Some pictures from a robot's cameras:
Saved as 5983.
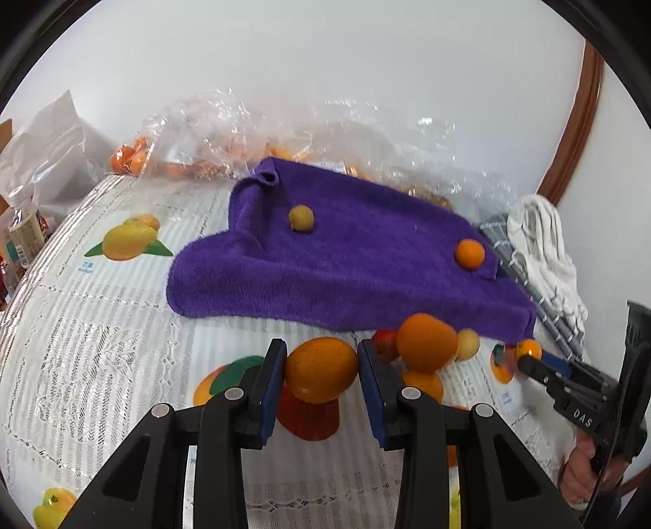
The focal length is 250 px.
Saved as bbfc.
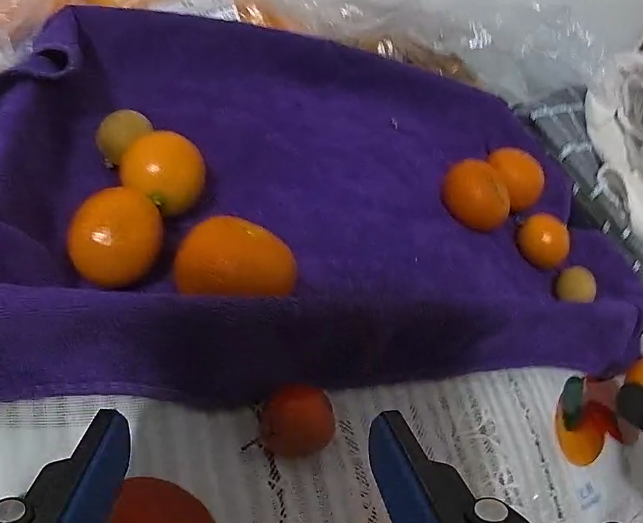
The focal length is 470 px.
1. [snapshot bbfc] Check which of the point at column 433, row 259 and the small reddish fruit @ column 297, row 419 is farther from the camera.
The point at column 433, row 259.
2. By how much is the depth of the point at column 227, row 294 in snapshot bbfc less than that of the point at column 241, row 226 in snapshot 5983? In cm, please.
3.0 centimeters.
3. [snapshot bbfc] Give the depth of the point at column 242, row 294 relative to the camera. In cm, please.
~13.8 centimeters.
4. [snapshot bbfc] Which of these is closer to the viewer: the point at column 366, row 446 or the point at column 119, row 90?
The point at column 366, row 446.
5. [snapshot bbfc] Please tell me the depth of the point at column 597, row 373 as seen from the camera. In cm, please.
~23.1 centimeters.
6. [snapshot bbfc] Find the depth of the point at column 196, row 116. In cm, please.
~23.0 centimeters.
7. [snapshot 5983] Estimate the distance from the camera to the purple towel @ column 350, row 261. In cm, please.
~23.0 centimeters.
